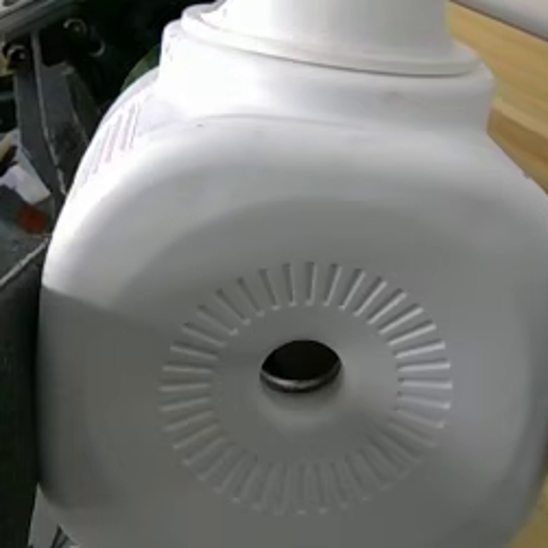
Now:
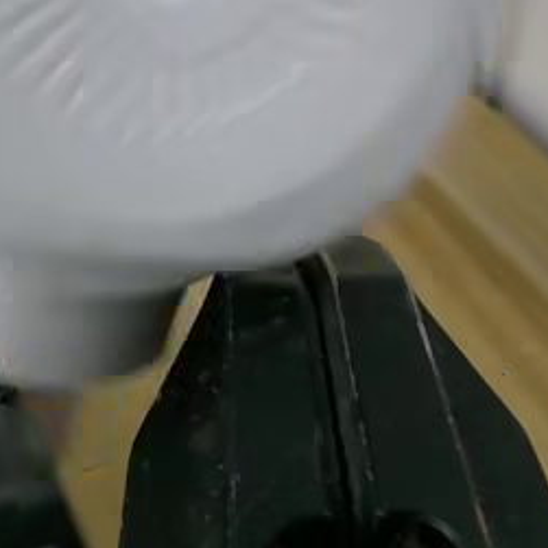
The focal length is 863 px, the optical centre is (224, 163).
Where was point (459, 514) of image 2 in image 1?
on the gripper
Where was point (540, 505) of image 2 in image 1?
on the gripper
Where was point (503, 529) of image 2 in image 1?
on the gripper
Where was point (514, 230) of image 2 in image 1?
out of view
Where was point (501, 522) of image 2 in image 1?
on the gripper
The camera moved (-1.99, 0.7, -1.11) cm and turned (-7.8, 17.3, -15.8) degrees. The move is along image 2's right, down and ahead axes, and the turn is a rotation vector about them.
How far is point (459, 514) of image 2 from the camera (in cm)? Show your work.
In image 1: it moves with the camera, so can't triangulate
Depth ≈ 5.8 cm
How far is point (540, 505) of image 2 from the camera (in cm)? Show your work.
In image 1: it moves with the camera, so can't triangulate
Depth ≈ 6.1 cm
